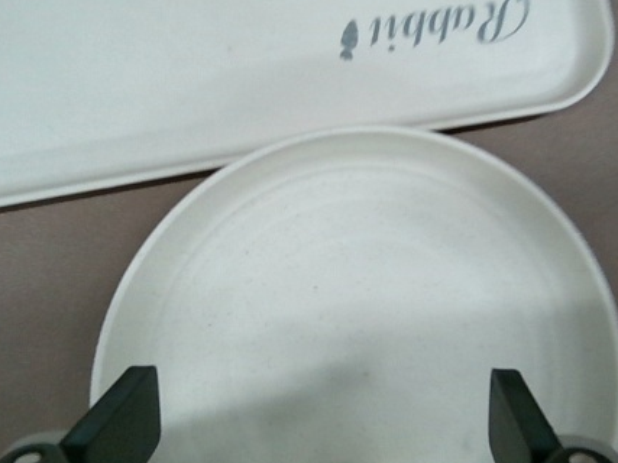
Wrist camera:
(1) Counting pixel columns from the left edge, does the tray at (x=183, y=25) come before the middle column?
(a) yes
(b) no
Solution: (a) yes
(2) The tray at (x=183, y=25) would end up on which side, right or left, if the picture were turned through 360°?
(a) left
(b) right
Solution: (a) left
